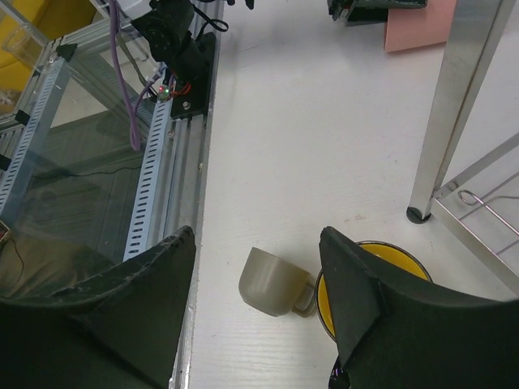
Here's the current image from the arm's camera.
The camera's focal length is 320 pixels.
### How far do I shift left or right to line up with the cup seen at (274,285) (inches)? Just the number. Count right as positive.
+0.6

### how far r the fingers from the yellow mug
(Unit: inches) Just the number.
5.9

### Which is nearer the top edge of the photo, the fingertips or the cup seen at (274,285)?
the fingertips

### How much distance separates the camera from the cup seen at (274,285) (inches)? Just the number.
11.9

